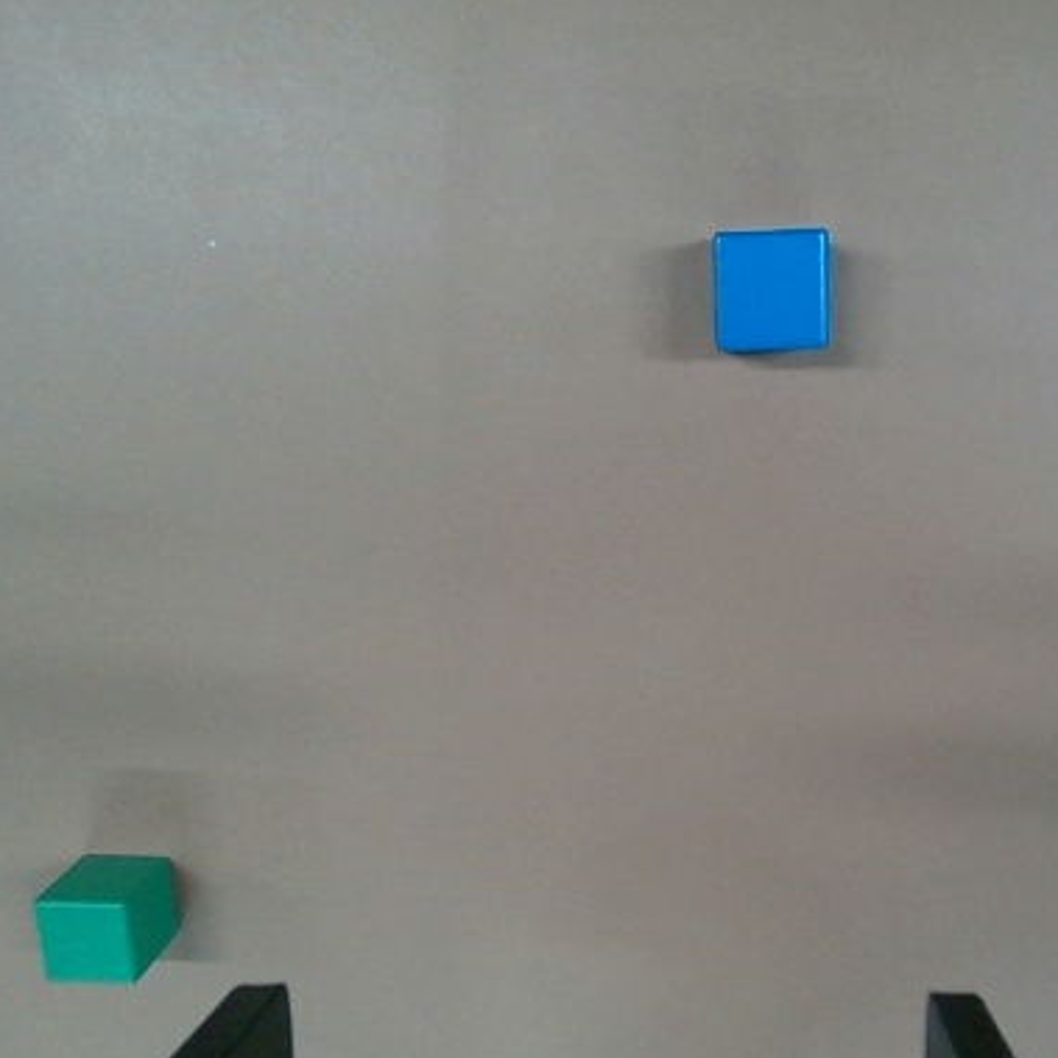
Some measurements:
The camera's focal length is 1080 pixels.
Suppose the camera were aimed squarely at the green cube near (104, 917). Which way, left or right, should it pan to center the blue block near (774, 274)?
right

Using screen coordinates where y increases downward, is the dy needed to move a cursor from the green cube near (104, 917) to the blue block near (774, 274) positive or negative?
negative

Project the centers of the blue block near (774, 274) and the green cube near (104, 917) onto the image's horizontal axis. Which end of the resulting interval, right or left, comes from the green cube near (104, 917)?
left

